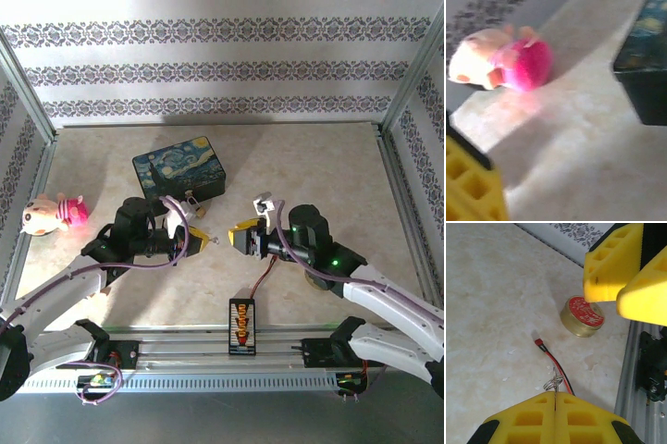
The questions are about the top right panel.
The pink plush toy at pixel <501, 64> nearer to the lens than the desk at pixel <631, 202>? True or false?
false
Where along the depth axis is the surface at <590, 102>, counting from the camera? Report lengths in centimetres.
50.6 cm
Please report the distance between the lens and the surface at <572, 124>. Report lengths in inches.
19.4 in
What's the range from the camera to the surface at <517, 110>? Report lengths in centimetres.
58.1 cm
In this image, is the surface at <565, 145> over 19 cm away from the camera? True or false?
true
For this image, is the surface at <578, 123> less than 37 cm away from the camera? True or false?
false
